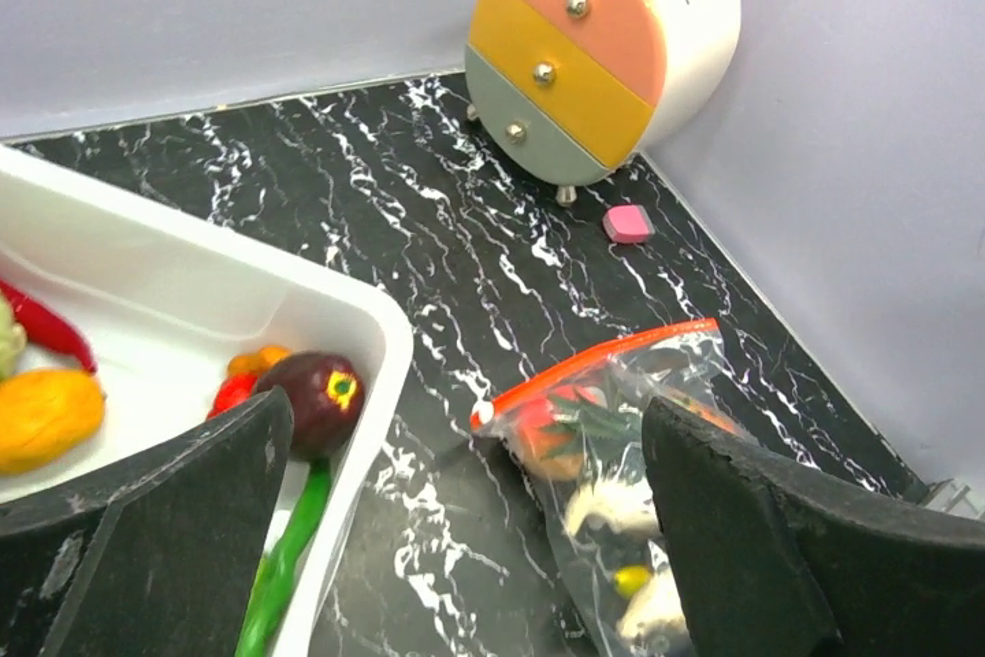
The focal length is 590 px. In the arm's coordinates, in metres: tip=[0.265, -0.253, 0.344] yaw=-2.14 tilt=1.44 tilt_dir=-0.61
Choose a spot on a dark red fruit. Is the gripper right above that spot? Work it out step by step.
Dark red fruit: pixel (312, 394)
Going straight down, the gripper lands at: (328, 597)
Gap right in the picture ≈ -0.035 m
Gap up in the picture ≈ 0.097 m
Picture right, in the arm's axes = (cos(yaw), sin(yaw)) = (cos(-2.14), sin(-2.14)) = (-0.539, -0.842)
Picture up, in the arm's axes = (-sin(yaw), cos(yaw)) = (0.842, -0.539)
Move = gap right * picture right + gap up * picture up = -0.035 * (-0.539, -0.842) + 0.097 * (0.842, -0.539) = (0.101, -0.023) m
New position = tip + move = (0.265, -0.253) + (0.101, -0.023) = (0.366, -0.276) m
Distance to move = sqrt(0.101^2 + (-0.023)^2) = 0.104 m
Lined up (within 0.02 m)? 0.104 >= 0.02, so no
